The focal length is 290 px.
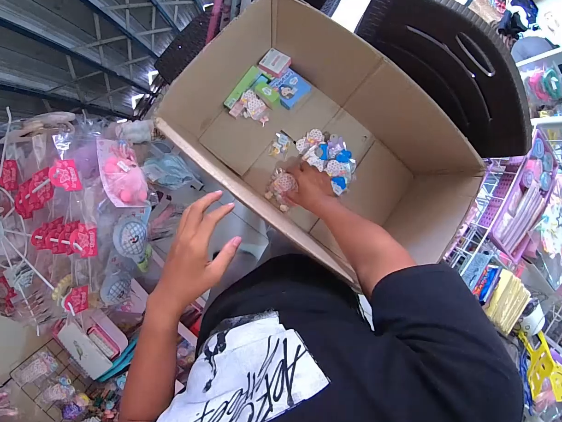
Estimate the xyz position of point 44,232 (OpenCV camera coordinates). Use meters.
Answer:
(-0.325, 0.034, 0.293)

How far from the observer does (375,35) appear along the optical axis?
448 millimetres

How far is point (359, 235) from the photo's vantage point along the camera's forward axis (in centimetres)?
45.9

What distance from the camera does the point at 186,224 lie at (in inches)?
15.08

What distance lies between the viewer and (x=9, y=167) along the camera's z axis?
0.275 m

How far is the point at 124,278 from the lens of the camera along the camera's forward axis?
423 millimetres

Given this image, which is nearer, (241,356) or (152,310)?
(241,356)

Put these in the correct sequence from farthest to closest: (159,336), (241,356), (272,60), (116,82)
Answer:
(116,82), (272,60), (159,336), (241,356)

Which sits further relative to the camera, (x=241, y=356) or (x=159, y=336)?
(x=159, y=336)

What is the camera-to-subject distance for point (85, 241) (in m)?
0.315

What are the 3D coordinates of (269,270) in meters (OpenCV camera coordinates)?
(-0.028, 0.151, 0.717)

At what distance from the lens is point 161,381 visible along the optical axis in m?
0.327

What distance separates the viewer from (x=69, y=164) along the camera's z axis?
29.7 cm

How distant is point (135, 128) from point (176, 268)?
0.377 m

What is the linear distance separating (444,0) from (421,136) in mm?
307

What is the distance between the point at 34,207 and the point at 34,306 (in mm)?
173

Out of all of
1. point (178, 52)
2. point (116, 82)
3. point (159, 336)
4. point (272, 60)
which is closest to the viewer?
point (159, 336)

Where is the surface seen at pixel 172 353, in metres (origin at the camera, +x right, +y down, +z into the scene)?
(-0.149, 0.208, 0.351)

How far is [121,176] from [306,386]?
361mm

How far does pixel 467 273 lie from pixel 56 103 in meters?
1.200

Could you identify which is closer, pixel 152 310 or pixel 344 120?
pixel 152 310

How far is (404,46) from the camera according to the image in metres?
0.466

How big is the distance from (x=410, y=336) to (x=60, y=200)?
44.5 centimetres
